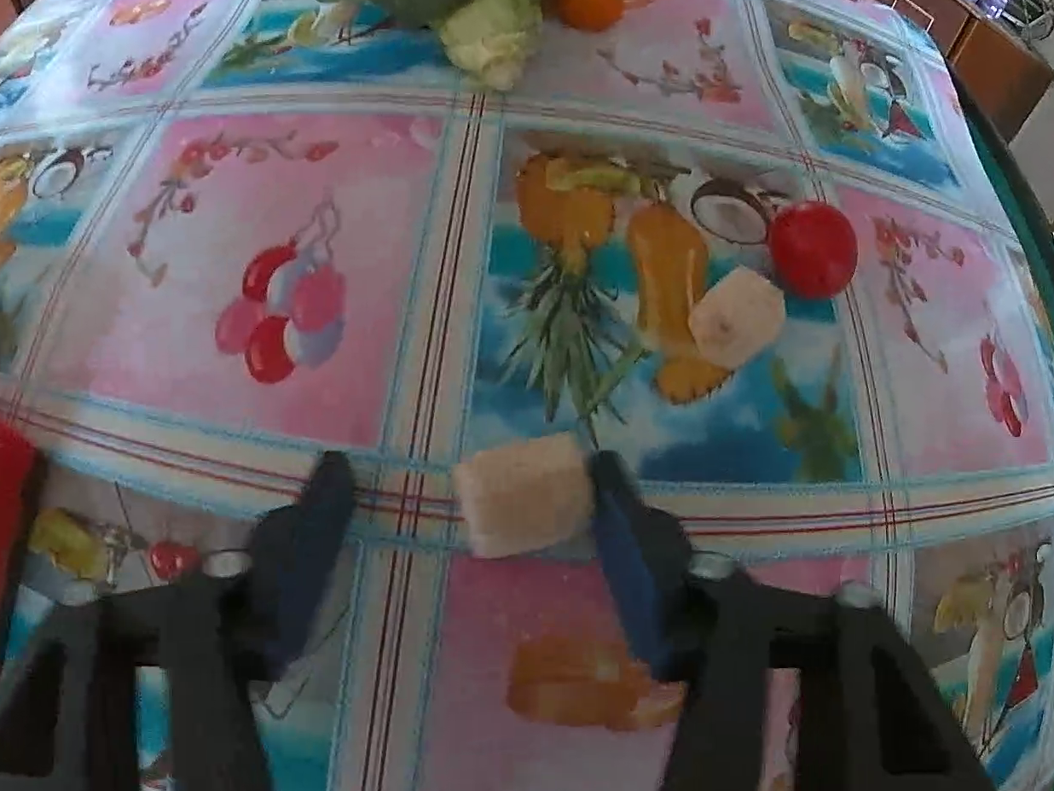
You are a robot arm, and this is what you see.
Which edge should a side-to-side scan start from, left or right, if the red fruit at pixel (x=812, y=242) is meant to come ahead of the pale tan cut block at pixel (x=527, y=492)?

right

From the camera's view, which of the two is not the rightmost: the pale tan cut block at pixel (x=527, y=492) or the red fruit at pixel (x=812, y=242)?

the pale tan cut block

